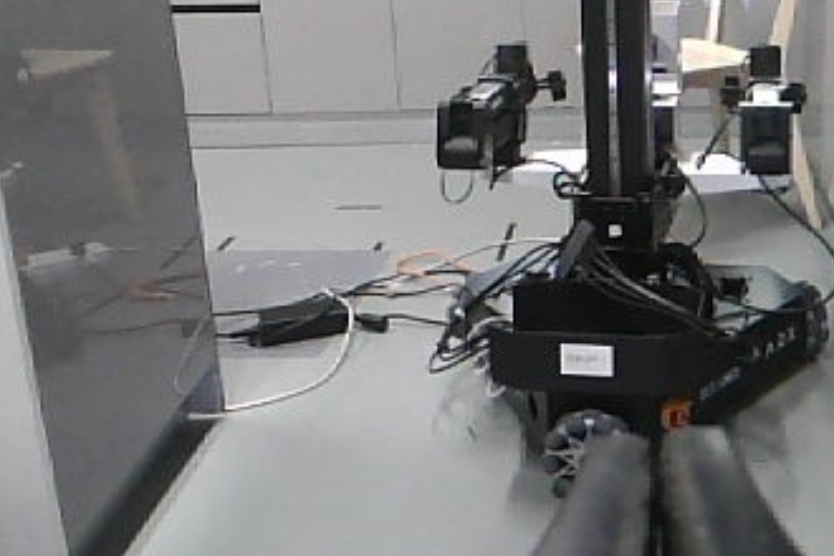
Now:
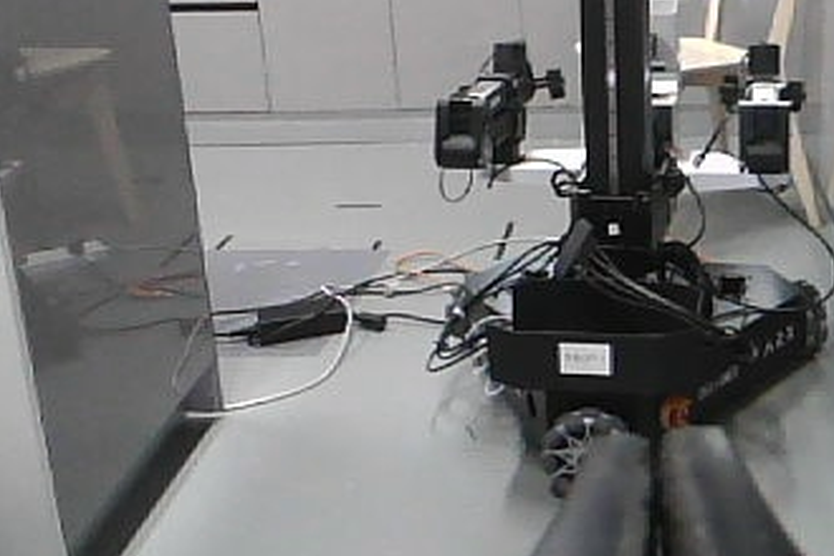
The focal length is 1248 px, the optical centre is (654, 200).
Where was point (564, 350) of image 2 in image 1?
[566, 351]
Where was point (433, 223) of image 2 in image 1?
[434, 225]
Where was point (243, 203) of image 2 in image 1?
[245, 204]
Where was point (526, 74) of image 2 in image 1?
[528, 75]
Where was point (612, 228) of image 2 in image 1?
[614, 230]
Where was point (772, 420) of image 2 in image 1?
[772, 421]
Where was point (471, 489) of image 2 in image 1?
[472, 489]
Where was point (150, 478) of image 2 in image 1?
[151, 479]
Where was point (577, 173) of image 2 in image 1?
[578, 174]
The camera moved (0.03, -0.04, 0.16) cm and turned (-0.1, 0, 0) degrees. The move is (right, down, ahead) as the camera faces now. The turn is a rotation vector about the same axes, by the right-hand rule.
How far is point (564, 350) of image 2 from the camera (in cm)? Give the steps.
In image 1: (566, 351)
Lens distortion: small
Corrected for the turn = (566, 351) rotated by (0.1, 0, 0) degrees = (566, 349)
Parallax in x = 566 - 564 = 2 px, too small to triangulate
Depth by eye ~ 190.4 cm
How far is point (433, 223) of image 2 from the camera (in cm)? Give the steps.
In image 1: (434, 225)
Lens distortion: small
Corrected for the turn = (434, 225) rotated by (0.1, 0, 0) degrees = (434, 223)
Parallax in x = 434 - 433 = 1 px, too small to triangulate
Depth by eye ~ 325.9 cm
